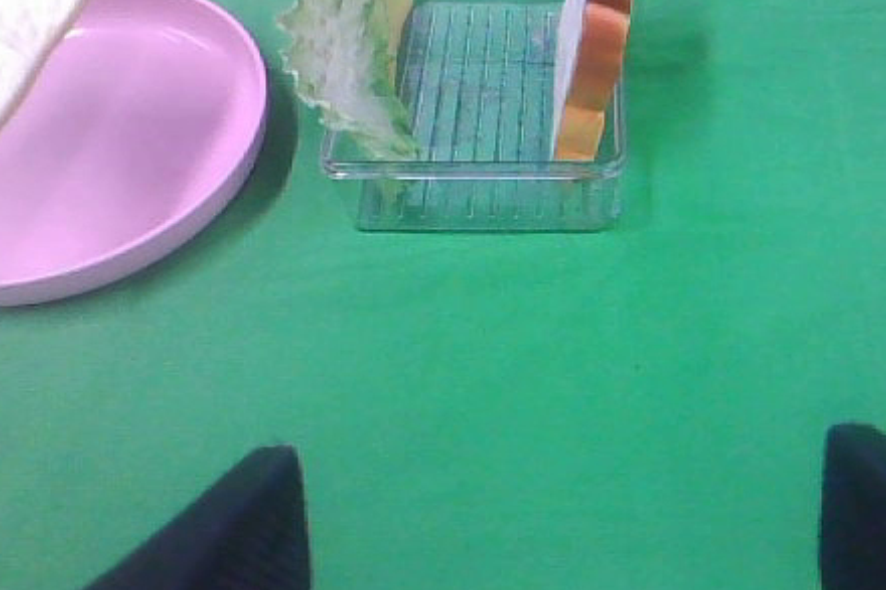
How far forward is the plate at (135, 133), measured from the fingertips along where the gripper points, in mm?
Close to 390mm.
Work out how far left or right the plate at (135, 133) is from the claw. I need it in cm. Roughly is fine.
Should be 20cm to the left.
